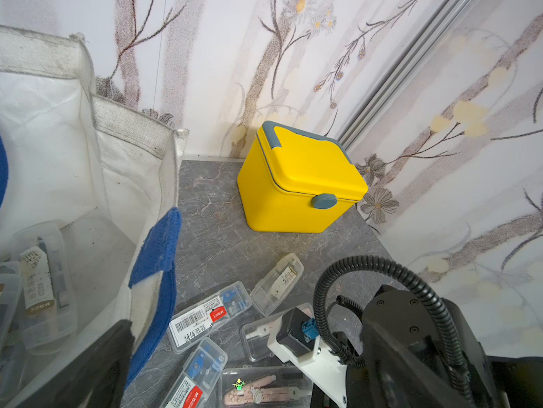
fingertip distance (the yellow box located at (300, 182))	292 millimetres.
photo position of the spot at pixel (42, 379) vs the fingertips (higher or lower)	Lower.
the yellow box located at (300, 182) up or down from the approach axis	Down.
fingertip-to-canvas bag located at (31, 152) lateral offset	Left by 210 millimetres.
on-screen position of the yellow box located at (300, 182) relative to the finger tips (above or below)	Above.
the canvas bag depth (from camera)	223 millimetres.
